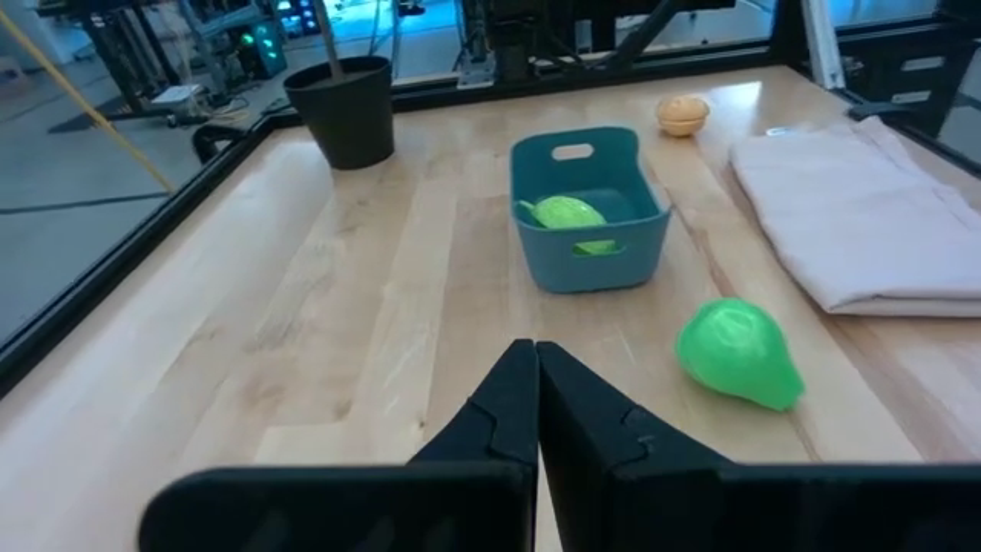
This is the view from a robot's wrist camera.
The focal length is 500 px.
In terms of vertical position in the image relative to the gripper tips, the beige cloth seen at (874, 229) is further up.
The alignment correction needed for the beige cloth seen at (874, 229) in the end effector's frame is 9.8 inches right and 1.0 inches down.
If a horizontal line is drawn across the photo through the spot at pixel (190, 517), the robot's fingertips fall above it.
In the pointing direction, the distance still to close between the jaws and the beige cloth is 9.1 inches.
